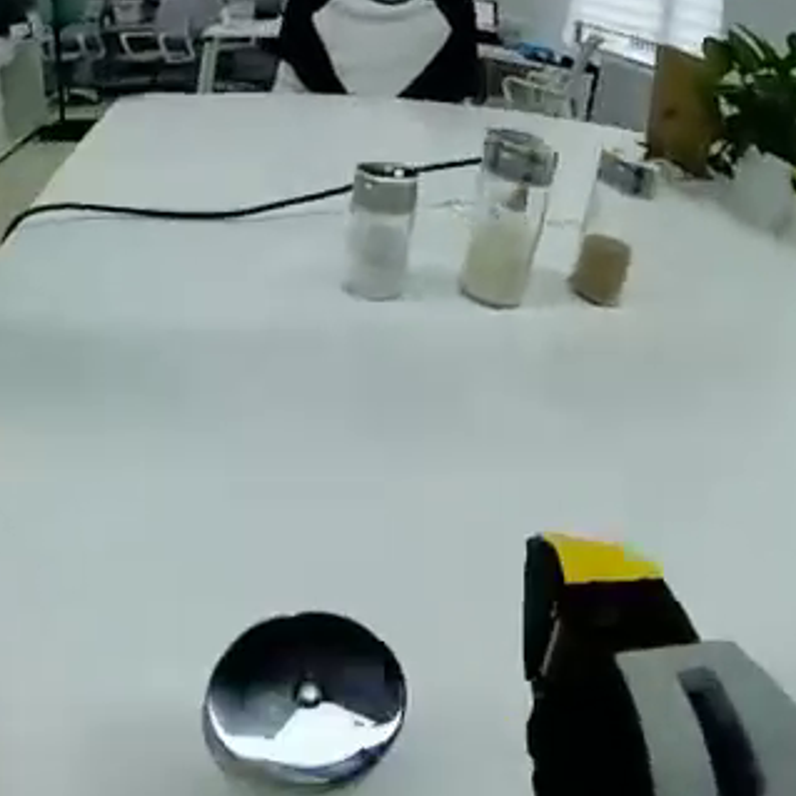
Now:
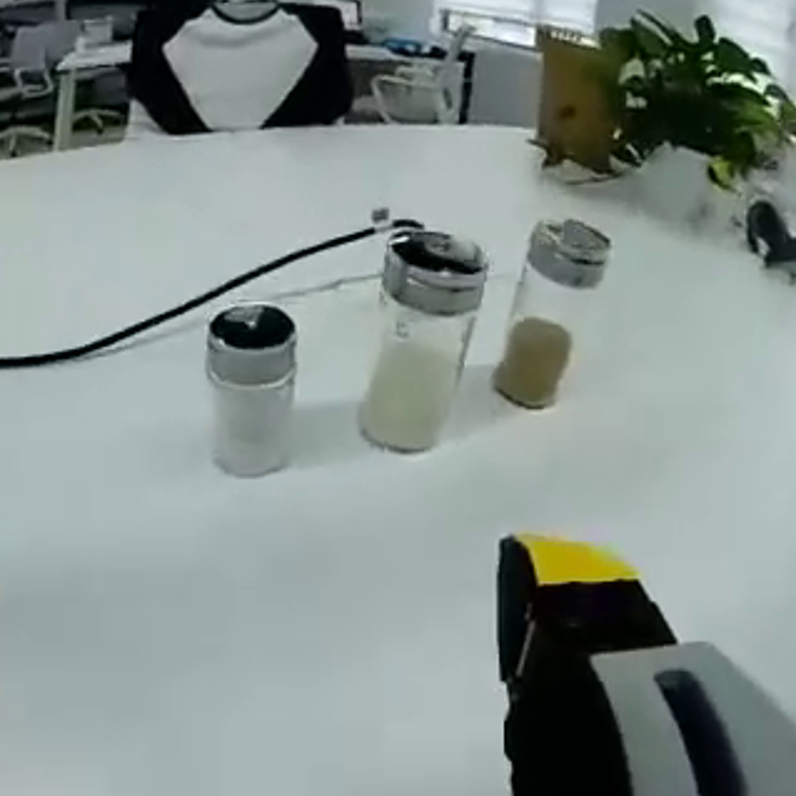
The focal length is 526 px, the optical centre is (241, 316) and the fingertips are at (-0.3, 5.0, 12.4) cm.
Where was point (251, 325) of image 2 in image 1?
[386, 170]
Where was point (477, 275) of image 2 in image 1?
[550, 160]
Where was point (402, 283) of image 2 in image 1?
[496, 155]
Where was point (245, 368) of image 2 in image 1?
[378, 195]
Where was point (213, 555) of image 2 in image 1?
[335, 341]
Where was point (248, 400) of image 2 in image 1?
[376, 233]
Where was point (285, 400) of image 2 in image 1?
[404, 246]
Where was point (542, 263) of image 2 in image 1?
[609, 176]
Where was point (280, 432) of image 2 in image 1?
[398, 265]
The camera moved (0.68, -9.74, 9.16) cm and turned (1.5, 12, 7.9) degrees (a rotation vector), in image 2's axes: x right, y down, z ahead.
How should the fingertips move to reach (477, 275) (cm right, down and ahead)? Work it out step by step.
In image 1: (550, 160)
Lens distortion: too large to triangulate
Depth ≈ 24.0 cm
Right of the camera ≈ 11.6 cm
Down from the camera ≈ -2.0 cm
Offset = (right, down, depth) − fingertips = (11.6, -2.0, 24.0) − (-0.3, 5.0, 12.4) = (11.9, -7.0, 11.6) cm
Between the fingers? no
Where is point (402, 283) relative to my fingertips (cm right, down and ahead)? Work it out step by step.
In image 1: (496, 155)
Lens distortion: too large to triangulate
Depth ≈ 24.5 cm
Right of the camera ≈ 7.8 cm
Down from the camera ≈ -1.6 cm
Offset = (right, down, depth) − fingertips = (7.8, -1.6, 24.5) − (-0.3, 5.0, 12.4) = (8.1, -6.6, 12.1) cm
Between the fingers? no
